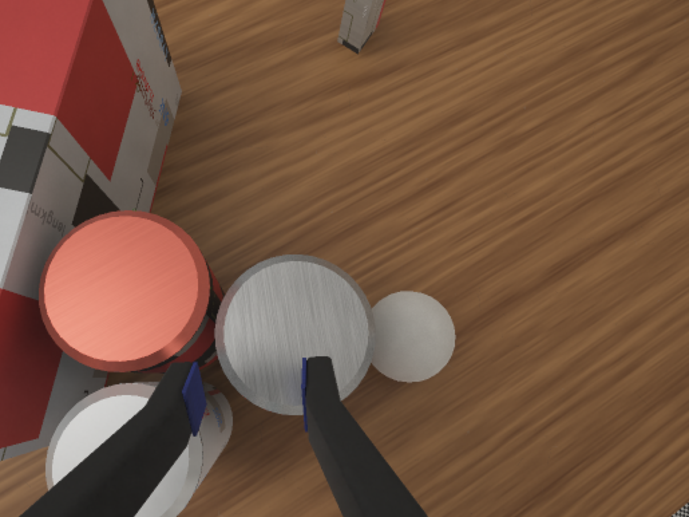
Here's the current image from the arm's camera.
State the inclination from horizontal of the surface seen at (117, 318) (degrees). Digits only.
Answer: 0
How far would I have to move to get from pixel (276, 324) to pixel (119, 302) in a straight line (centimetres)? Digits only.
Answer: 6.1
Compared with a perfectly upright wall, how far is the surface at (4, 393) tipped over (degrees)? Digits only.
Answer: 0
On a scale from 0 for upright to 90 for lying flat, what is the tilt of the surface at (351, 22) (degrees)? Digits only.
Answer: 0
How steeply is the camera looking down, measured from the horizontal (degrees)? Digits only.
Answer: 72
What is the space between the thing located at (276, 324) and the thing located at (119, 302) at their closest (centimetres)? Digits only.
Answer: 0.5
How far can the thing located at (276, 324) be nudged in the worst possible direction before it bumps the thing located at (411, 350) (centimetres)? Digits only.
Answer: 1.4
